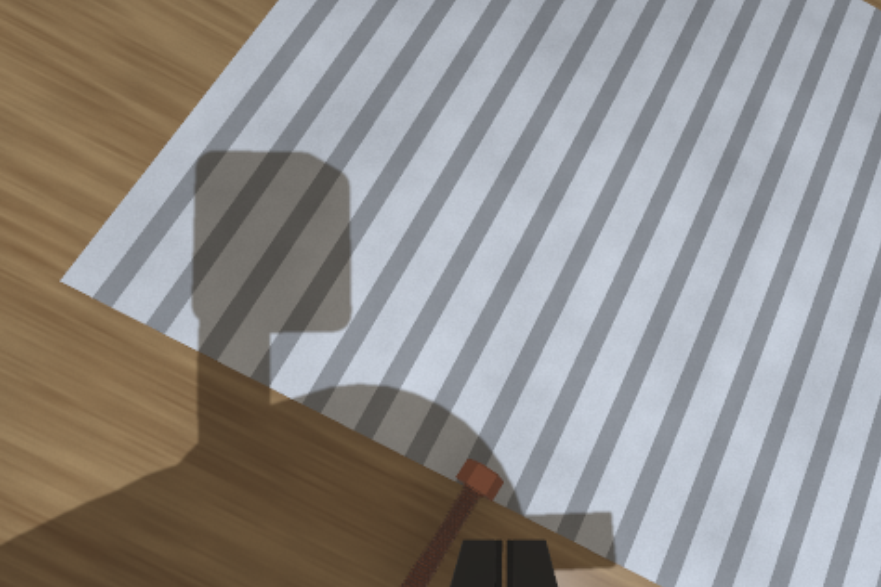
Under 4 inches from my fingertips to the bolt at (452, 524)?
yes
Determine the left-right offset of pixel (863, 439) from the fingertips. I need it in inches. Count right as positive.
5
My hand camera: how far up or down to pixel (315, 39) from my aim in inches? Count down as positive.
-6
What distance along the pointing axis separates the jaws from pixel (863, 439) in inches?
3
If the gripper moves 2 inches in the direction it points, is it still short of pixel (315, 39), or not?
yes
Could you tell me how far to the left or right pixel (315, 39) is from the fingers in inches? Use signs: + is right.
-3
